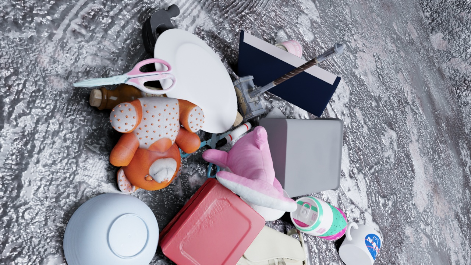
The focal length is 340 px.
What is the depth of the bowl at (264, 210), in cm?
71.7
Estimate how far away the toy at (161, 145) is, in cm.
58.6
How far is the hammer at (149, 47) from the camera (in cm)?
76.5
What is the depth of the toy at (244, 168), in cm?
65.4
